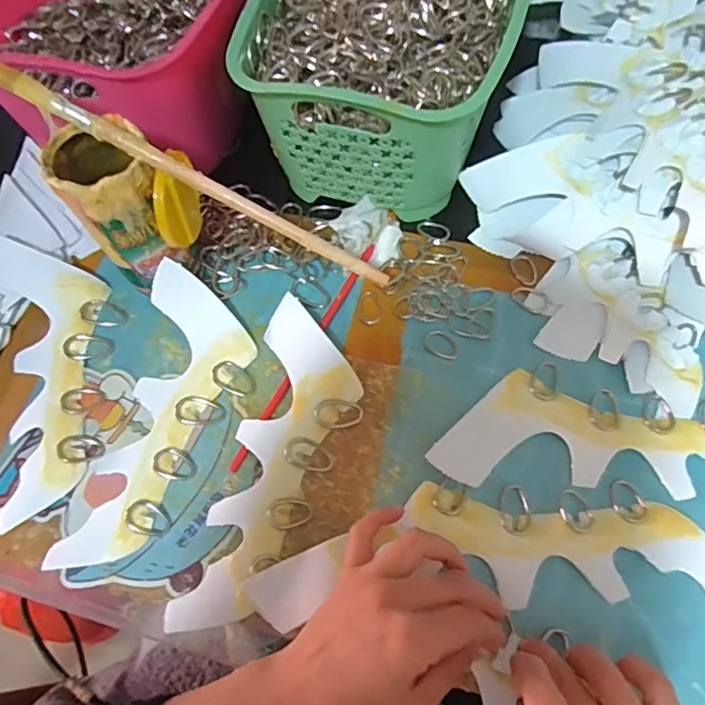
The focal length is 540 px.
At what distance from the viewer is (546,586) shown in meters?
0.325

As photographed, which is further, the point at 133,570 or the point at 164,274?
the point at 164,274

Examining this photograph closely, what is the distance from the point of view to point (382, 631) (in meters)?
0.257

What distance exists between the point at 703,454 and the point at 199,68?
45.6cm

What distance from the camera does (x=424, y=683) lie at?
27.3 cm

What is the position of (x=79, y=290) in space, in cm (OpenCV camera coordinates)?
(-21.6, -4.8, 43.9)

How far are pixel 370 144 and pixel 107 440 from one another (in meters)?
0.284

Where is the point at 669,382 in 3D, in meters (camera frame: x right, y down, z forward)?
(0.229, 0.022, 0.376)

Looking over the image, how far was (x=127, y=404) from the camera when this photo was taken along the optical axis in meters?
0.405

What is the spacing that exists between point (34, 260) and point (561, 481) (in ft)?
1.424

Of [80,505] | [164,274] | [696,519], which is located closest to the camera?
[696,519]

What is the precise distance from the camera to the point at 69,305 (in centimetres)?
43.5

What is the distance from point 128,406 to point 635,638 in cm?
37.1

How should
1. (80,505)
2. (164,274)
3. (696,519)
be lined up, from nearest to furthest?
(696,519), (80,505), (164,274)

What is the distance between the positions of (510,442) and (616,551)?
0.093m

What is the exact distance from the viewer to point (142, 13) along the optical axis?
0.455 meters

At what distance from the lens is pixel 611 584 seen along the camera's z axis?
0.319 m

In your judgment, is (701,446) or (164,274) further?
(164,274)

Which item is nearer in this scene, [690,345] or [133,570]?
[133,570]

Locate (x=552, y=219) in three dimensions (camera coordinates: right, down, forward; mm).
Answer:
(155, -103, 415)

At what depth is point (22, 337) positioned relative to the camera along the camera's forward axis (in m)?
0.447

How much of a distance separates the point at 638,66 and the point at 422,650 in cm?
44.4

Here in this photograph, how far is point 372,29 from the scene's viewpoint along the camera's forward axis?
16.02 inches
